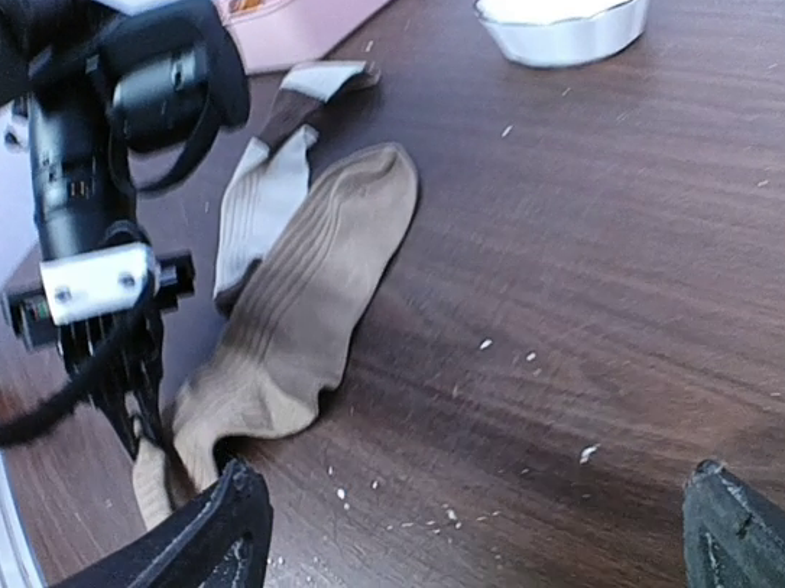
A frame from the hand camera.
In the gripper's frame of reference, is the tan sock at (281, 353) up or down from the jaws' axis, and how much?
down 6.6cm
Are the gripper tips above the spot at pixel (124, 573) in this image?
yes
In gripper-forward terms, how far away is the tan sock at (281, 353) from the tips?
around 13.5cm
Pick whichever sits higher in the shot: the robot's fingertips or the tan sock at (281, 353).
the tan sock at (281, 353)
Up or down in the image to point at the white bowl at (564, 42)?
up
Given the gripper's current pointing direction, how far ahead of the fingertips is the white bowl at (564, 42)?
around 28.7cm
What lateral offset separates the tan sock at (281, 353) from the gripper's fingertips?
left 10.1cm
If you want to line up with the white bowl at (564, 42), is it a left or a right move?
right
